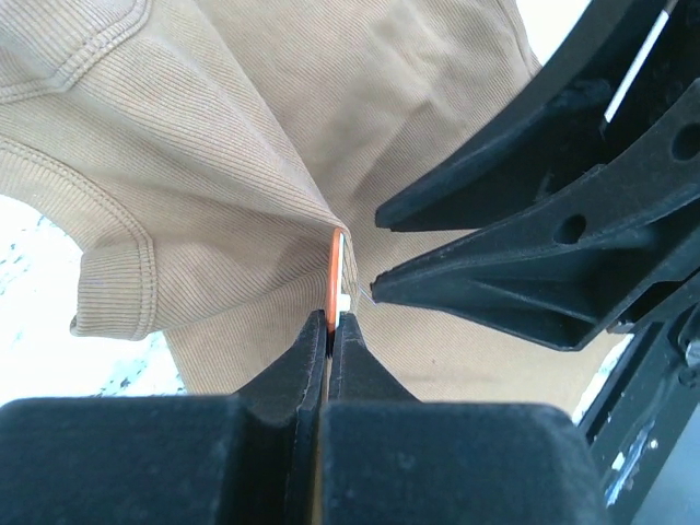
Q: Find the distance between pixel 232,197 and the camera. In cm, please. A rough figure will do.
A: 15 cm
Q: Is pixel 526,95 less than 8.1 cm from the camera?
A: No
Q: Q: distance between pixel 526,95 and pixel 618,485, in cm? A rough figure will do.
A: 42 cm
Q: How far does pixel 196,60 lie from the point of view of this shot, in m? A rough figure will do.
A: 0.14 m
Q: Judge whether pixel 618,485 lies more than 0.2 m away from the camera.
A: Yes
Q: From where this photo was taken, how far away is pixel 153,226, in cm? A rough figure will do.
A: 16 cm
